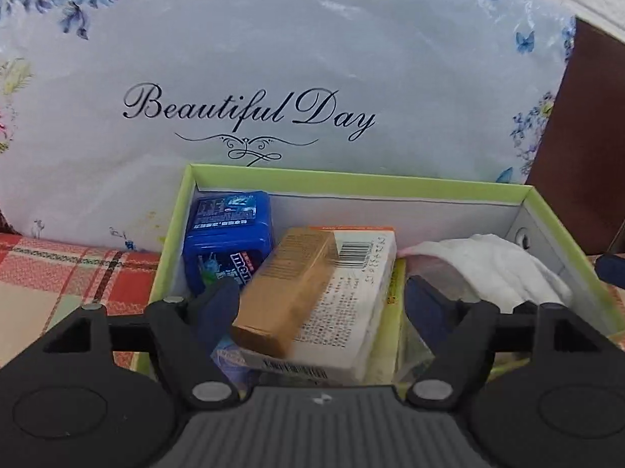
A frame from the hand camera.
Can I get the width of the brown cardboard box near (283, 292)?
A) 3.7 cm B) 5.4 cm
A) 3.7 cm
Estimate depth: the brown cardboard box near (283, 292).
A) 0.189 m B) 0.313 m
A) 0.189 m
